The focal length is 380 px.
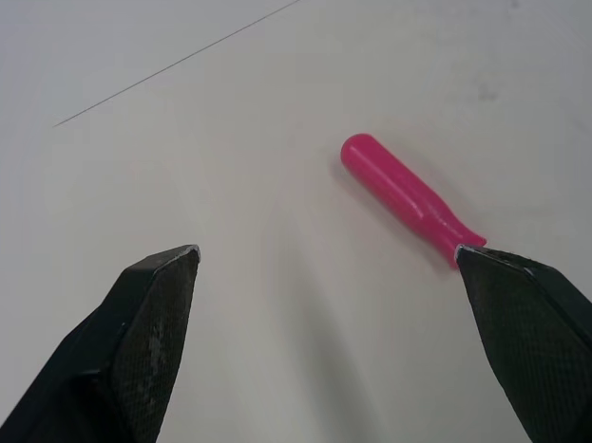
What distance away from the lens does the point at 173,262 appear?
81 mm

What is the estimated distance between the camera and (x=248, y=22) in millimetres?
279

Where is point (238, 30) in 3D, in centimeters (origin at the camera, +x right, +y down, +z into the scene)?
(-4.3, -14.4, 27.9)

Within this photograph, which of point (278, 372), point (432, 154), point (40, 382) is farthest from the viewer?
point (432, 154)

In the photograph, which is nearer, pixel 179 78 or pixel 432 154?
pixel 432 154

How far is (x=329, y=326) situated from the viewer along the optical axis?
18.1cm

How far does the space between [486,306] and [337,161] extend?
140 mm

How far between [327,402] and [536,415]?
4.50 inches

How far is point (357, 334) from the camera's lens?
0.581 feet

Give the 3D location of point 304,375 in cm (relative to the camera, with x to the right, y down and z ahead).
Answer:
(0.4, 7.2, 17.5)

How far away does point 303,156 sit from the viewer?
0.22 m

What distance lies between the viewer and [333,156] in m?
0.22

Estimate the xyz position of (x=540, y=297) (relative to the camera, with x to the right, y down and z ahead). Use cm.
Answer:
(4.5, 1.4, 6.7)

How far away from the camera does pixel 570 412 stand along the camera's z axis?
2.37 inches

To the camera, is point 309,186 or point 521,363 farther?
point 309,186

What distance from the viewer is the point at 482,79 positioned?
21.6 cm

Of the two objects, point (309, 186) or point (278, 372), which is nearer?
point (278, 372)

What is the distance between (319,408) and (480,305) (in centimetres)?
10.7

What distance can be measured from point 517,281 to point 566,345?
0.051 feet

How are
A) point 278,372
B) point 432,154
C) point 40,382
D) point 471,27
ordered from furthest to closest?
1. point 471,27
2. point 432,154
3. point 278,372
4. point 40,382

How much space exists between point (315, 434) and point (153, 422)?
0.384 ft

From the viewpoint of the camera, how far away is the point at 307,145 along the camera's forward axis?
22.3cm

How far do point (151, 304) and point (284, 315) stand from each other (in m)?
0.12
